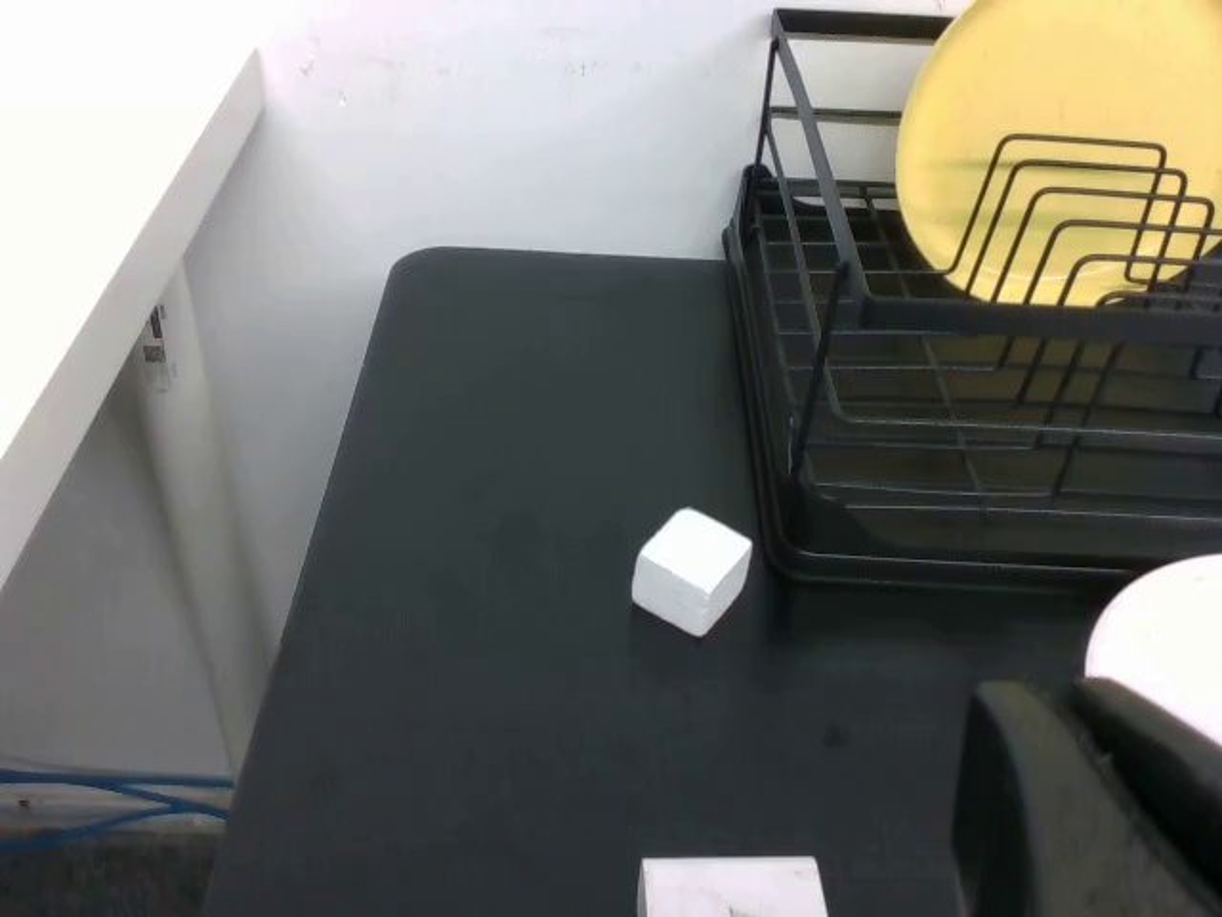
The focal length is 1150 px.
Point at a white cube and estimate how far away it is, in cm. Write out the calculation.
Location: (692, 570)
Opposite edges: (664, 620), (717, 521)
Apparent span = √((717 - 664)² + (620 - 521)²) = 112 px
True span ≈ 4.6 cm
Distance = focal length × true span / apparent span = 1150 × 4.6 / 112 = 47.2 cm
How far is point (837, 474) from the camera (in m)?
0.513
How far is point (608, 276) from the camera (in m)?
0.694
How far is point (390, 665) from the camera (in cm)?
44.6
